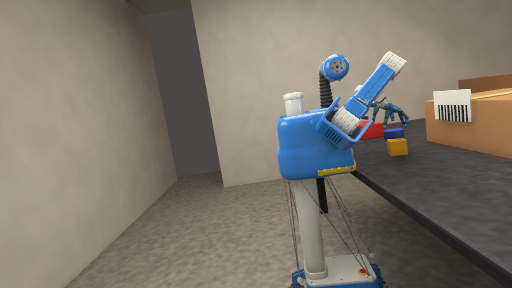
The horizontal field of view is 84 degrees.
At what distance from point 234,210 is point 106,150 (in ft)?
5.600

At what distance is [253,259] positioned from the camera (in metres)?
2.385

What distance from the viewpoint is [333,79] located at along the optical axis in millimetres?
1303

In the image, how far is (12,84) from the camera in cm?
221.3

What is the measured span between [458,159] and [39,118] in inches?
119.91

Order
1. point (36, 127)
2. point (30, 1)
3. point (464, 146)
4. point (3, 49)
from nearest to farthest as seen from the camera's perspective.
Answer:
1. point (464, 146)
2. point (3, 49)
3. point (36, 127)
4. point (30, 1)

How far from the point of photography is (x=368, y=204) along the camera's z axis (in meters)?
3.127

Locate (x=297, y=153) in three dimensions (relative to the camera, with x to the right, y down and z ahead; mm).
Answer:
(190, 43, 1298)

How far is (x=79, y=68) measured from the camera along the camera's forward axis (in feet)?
10.196

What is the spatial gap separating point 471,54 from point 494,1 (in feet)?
2.708

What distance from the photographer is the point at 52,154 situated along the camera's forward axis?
251.6cm

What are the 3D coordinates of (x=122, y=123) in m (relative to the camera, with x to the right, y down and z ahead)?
(-1.827, -0.281, 3.885)

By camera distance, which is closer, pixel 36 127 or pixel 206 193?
pixel 36 127

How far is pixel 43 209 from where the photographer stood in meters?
2.323

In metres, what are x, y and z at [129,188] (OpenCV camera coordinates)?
(-1.692, 0.595, 3.798)

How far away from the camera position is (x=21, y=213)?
211.5 centimetres

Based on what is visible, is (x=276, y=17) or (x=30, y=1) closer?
(x=30, y=1)

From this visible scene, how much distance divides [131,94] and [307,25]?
9.494 ft

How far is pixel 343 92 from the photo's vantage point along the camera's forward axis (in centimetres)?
452.0

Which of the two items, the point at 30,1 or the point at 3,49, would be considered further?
the point at 30,1

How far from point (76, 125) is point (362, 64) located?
156.77 inches

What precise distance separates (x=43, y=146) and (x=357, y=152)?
2551mm

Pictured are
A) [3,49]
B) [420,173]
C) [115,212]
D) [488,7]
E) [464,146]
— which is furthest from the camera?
[488,7]
